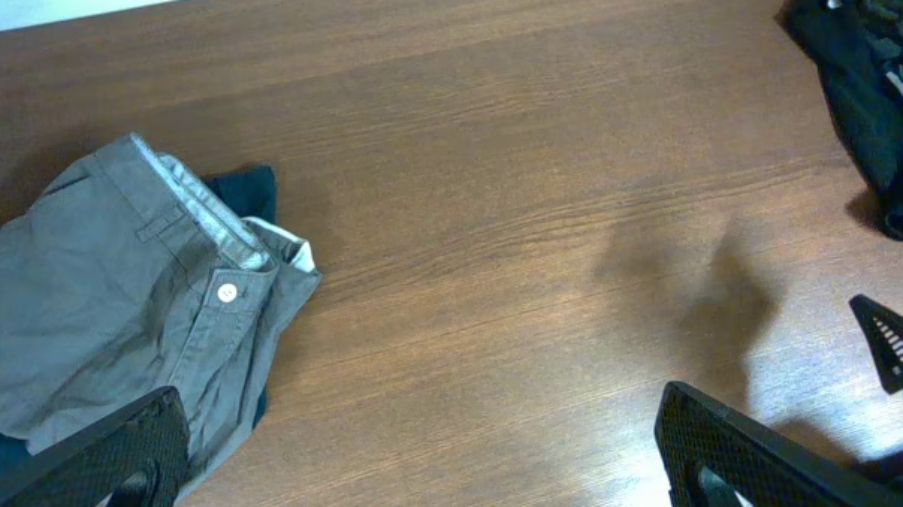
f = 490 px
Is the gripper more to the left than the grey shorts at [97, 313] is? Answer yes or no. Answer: no
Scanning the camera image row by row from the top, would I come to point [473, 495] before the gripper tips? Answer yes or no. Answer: No.
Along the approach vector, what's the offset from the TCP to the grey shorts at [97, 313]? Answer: 0.269 m or so.
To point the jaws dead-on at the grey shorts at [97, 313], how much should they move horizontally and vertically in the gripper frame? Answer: Move the gripper 0.280 m to the left and 0.166 m down.
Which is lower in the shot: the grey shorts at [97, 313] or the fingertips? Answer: In the shot, the fingertips appear lower than the grey shorts at [97, 313].
